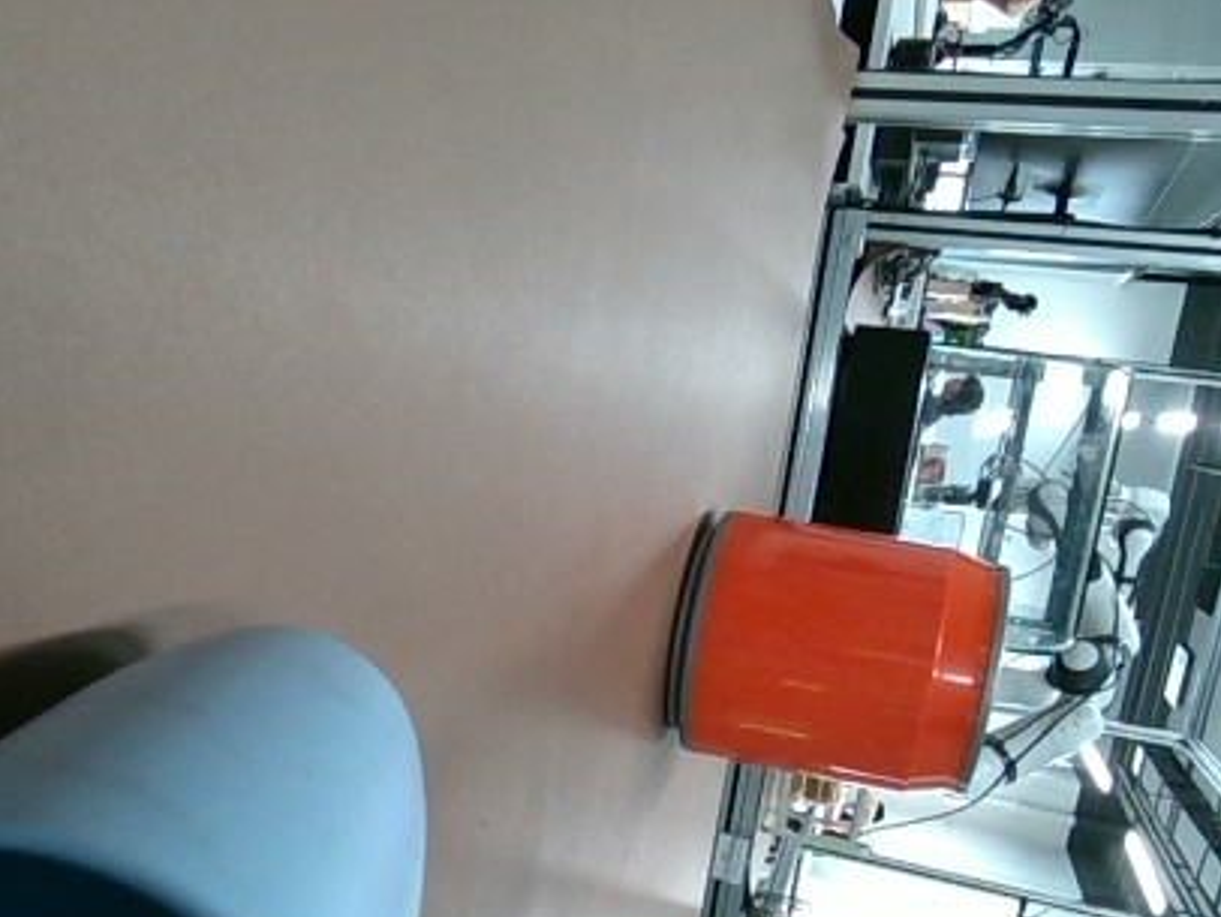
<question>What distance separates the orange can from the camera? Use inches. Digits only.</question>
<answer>29.9</answer>
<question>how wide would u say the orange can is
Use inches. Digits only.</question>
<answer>7.8</answer>
